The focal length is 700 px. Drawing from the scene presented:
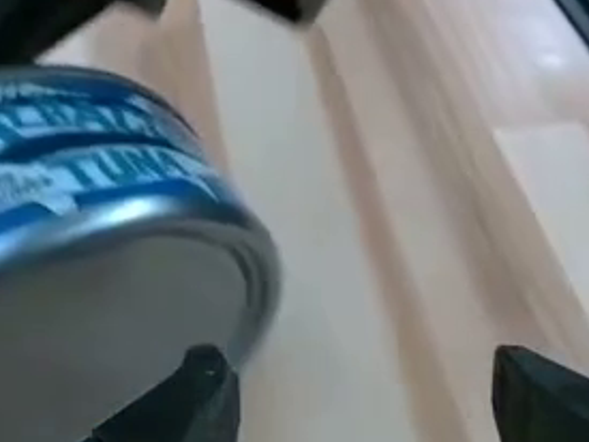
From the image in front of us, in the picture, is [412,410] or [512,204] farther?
[512,204]

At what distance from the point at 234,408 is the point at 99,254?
28 mm

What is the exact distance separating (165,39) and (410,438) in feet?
0.54

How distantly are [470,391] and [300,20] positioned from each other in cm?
9.4

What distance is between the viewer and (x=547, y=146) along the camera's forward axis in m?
0.22

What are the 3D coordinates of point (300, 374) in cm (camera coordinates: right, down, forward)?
(0.2, 3.7, 16.6)

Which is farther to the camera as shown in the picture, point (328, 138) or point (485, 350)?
point (328, 138)

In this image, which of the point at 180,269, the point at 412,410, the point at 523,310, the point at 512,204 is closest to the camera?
the point at 180,269

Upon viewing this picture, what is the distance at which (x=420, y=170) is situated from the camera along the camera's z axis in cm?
21.4

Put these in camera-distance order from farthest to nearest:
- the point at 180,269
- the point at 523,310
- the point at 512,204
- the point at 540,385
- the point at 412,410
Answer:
the point at 512,204 > the point at 523,310 > the point at 412,410 > the point at 180,269 > the point at 540,385

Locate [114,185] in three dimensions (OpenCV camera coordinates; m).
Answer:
(-0.025, -0.005, 0.096)

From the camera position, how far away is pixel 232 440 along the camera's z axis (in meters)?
0.10

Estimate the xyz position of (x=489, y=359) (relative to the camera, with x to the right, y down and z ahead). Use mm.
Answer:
(49, 35, 171)

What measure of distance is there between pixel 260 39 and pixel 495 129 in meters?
0.09

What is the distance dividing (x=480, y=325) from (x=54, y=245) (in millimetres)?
121

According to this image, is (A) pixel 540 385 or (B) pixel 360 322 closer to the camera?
(A) pixel 540 385

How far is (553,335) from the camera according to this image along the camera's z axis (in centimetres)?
17.7

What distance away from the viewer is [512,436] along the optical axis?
3.81 inches

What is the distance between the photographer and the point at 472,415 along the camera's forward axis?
0.16 meters

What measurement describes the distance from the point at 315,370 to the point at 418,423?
27mm

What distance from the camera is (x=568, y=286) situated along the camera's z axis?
0.616 feet

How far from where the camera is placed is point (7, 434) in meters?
0.12

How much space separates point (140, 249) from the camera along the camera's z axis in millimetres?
102
